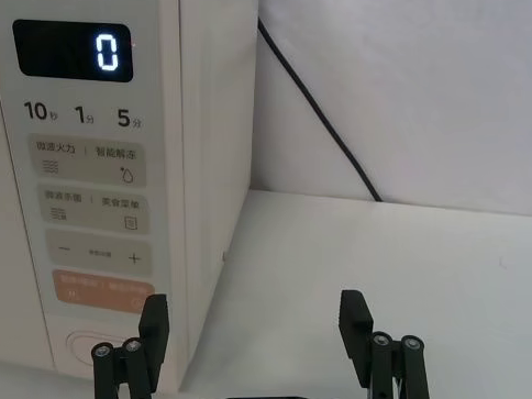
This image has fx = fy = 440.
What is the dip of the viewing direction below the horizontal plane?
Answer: ~30°.
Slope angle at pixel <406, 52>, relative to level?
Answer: ~88°.
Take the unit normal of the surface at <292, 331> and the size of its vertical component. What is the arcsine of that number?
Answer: ~90°.
